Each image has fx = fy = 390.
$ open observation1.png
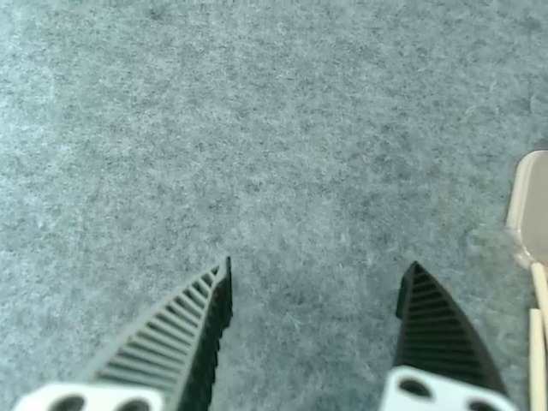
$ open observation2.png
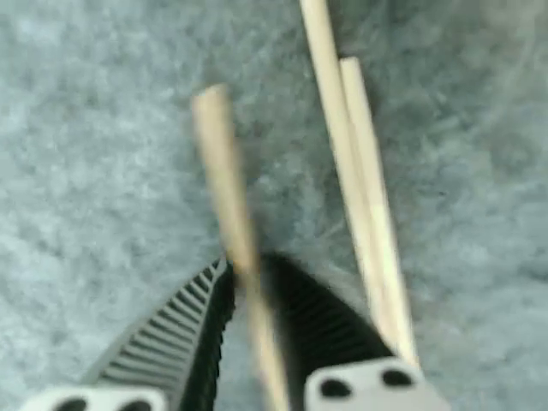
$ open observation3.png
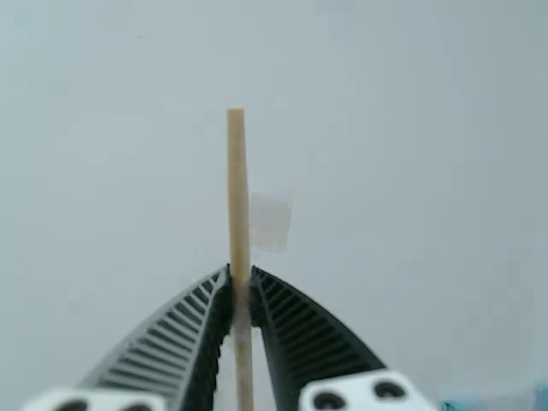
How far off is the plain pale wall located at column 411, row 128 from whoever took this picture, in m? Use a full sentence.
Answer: From the look of it, the plain pale wall located at column 411, row 128 is 0.463 m from the camera.
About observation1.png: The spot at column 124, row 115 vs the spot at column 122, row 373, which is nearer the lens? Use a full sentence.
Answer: Comparing the spot at column 124, row 115 with the spot at column 122, row 373, the nearer to the camera is the spot at column 122, row 373.
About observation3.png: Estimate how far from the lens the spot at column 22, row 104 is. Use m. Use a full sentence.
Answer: The image puts the spot at column 22, row 104 at a depth of 0.364 m.
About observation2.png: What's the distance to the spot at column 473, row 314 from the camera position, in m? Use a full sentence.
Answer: In camera coordinates, the spot at column 473, row 314 has a depth of 0.119 m.
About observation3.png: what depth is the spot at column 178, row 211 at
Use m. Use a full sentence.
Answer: The camera sees the spot at column 178, row 211 at a depth of 0.410 m.
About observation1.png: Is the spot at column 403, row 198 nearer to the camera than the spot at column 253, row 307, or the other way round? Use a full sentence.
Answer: Of the spot at column 253, row 307 and the spot at column 403, row 198, the one in front from the camera's view is the spot at column 253, row 307.
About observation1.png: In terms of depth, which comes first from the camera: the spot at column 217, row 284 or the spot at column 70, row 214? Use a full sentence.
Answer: Of the spot at column 70, row 214 and the spot at column 217, row 284, the one nearer the lens is the spot at column 217, row 284.
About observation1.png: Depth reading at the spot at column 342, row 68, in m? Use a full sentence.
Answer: The spot at column 342, row 68 has a depth from the camera of 0.232 m.
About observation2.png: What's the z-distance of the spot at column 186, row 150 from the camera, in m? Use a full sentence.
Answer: In camera coordinates, the spot at column 186, row 150 has a depth of 0.100 m.
